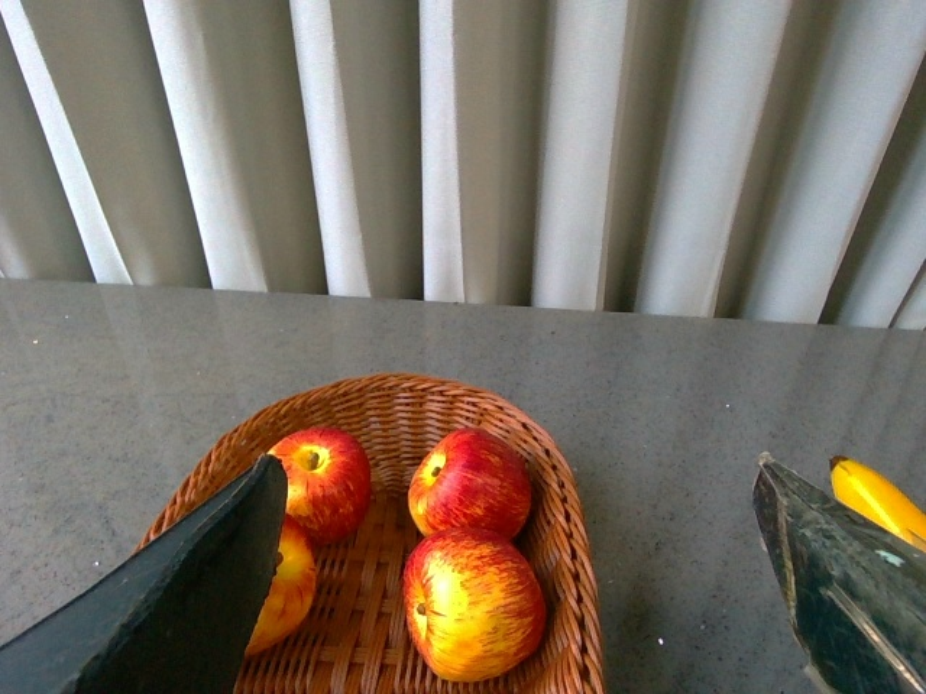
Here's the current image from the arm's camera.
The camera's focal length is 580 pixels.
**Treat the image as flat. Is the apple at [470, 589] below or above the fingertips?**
below

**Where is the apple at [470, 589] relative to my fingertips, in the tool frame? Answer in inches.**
0.2 in to the left, 6.2 in down and 3.9 in forward

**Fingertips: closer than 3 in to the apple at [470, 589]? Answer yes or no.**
no

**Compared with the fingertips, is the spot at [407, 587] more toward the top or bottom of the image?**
bottom

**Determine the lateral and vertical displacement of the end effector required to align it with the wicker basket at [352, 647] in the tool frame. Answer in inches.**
2.7 in to the left and 8.8 in down

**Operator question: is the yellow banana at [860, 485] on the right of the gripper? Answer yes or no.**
yes

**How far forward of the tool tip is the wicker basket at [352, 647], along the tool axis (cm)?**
11.3 cm

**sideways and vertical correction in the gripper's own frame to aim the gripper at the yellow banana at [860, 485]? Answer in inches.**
10.5 in to the right and 8.1 in down

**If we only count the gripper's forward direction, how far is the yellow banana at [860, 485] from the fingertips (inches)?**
8.6 in

